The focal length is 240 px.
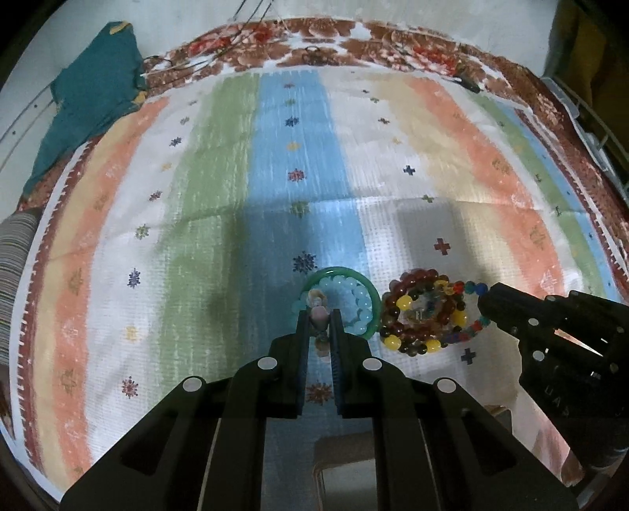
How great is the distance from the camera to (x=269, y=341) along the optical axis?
0.193 metres

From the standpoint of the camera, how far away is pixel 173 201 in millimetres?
252

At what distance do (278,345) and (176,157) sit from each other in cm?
33.2

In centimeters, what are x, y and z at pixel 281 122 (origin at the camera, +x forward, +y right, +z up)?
(31.8, -5.6, 20.5)

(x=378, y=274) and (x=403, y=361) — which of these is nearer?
(x=403, y=361)

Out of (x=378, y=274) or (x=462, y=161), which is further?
(x=462, y=161)

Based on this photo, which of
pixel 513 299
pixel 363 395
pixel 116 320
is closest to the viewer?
pixel 363 395

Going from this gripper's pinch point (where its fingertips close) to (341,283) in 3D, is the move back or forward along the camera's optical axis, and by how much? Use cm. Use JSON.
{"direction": "forward", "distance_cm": 8.4}

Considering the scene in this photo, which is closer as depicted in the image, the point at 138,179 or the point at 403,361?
the point at 403,361

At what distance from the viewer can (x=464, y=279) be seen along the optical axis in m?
0.216

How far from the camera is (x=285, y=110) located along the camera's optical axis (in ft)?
1.092

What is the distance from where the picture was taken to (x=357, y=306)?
206 millimetres

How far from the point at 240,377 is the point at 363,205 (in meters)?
0.217

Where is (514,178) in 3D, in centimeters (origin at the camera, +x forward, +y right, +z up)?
(29.4, 33.3, 13.8)

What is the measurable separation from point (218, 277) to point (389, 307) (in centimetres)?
15.8

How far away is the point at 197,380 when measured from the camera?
6.3 centimetres

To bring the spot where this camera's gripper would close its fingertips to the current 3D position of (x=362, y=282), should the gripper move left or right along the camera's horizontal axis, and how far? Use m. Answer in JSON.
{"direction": "right", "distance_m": 0.039}

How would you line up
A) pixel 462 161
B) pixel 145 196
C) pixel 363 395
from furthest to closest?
pixel 462 161 > pixel 145 196 > pixel 363 395

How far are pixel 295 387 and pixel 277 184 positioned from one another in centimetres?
23.7

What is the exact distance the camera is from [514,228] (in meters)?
0.248

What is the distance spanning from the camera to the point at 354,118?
1.066ft

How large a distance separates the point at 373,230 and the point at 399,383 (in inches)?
7.27

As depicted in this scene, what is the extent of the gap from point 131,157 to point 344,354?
44.2cm

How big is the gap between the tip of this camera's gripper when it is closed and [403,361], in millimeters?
108

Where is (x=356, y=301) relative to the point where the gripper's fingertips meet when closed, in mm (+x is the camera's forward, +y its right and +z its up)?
(77, 33, -2)

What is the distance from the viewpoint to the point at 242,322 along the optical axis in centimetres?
19.8

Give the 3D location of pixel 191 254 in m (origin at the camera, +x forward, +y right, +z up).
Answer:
(0.223, -0.130, 0.005)
